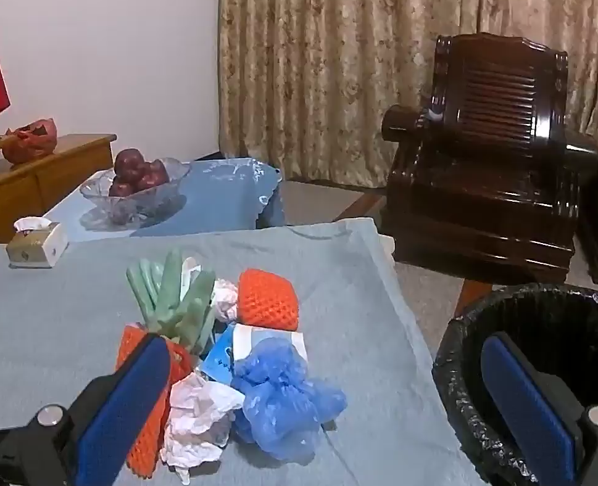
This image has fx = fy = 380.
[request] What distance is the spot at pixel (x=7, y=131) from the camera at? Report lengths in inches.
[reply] 46.7 inches
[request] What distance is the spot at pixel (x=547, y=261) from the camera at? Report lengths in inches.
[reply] 46.8 inches
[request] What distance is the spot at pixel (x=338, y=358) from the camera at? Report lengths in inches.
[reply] 16.3 inches
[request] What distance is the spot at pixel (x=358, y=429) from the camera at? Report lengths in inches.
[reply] 12.7 inches
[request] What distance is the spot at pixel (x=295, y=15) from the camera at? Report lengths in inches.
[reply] 83.1 inches
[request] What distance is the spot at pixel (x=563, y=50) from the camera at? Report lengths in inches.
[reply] 53.3 inches
